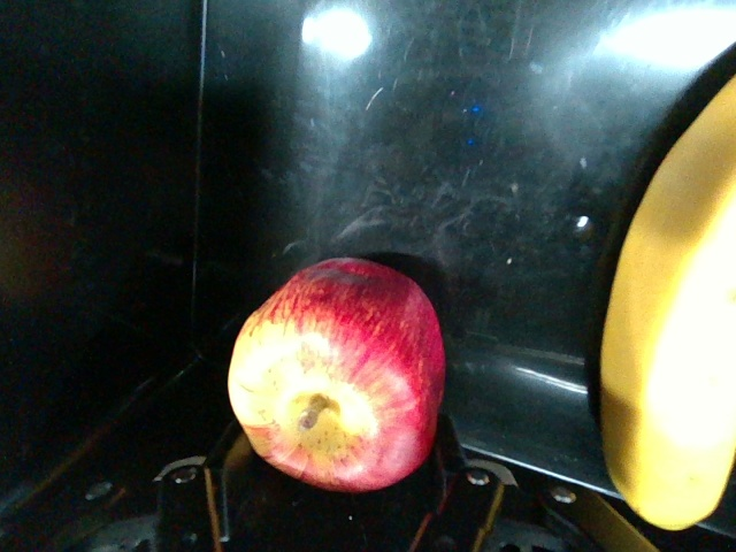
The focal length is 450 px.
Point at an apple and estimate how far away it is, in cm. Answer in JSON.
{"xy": [336, 378], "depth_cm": 12.2}
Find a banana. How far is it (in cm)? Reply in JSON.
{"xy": [668, 351], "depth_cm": 12.5}
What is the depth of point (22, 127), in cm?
11.2
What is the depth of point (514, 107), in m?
0.147
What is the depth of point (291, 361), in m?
0.123
